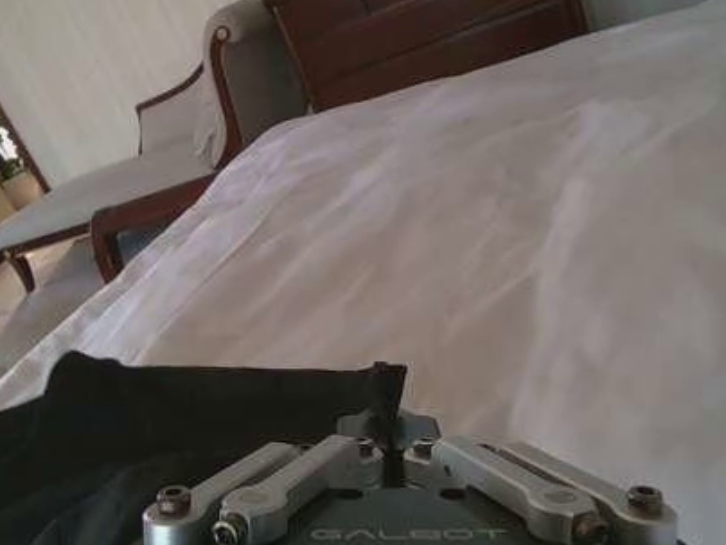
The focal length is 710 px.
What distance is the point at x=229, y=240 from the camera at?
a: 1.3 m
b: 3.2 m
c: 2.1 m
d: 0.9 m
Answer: d
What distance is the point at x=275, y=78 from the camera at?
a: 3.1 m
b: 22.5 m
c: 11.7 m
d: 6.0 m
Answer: a
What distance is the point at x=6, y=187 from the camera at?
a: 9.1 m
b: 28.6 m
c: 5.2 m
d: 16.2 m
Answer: c
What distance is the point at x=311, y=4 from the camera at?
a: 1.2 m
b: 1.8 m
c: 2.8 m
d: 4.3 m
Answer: c
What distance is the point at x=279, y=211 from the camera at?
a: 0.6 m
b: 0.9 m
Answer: b
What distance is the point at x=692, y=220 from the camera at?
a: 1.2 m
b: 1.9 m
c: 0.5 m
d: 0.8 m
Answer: c
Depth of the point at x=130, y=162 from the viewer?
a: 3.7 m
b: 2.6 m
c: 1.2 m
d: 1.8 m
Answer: a
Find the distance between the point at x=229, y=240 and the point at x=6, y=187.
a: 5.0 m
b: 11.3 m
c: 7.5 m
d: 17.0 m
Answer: a
